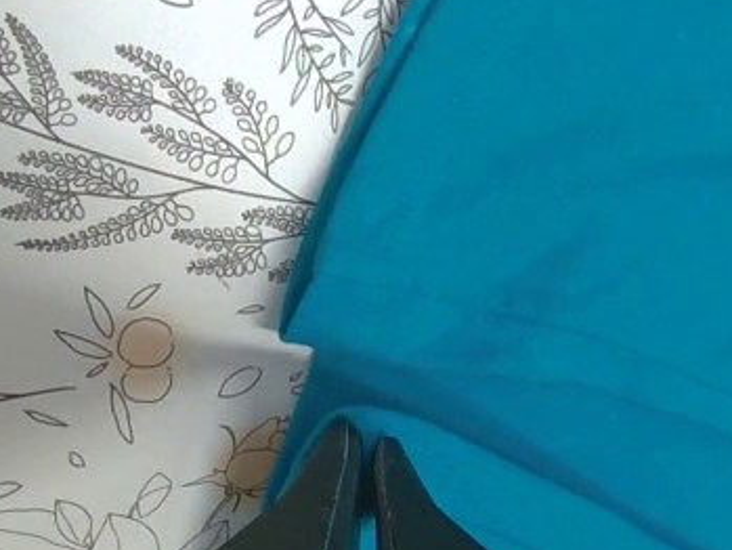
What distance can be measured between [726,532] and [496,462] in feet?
0.39

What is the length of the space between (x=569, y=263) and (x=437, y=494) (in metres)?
0.06

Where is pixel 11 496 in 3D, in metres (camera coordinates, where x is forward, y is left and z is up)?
(0.149, 0.066, -0.041)

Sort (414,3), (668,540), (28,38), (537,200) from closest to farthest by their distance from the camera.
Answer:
(28,38) < (414,3) < (537,200) < (668,540)

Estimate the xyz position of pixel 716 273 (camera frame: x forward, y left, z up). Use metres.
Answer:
(0.219, -0.093, 0.000)

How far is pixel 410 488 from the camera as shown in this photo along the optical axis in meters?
0.11

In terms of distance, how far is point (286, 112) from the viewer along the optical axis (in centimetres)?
15.2

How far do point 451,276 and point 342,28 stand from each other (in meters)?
0.06

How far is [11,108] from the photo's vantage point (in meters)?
0.13

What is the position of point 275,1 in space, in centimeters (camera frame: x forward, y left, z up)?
(14.5, 1.5, 4.6)

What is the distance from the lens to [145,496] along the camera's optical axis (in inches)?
6.38

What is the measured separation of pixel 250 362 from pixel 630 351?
0.337 ft

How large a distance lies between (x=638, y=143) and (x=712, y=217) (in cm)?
3.7

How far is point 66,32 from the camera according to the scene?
5.18 inches

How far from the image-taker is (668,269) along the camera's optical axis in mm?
209

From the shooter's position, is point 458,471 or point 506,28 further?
point 458,471

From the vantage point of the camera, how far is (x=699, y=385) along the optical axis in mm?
229

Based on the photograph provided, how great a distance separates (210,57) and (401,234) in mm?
49

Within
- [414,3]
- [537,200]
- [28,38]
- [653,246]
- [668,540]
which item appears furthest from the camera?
[668,540]

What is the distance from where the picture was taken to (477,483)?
0.20 meters

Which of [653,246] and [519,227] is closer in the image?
[519,227]

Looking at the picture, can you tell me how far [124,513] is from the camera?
0.16m
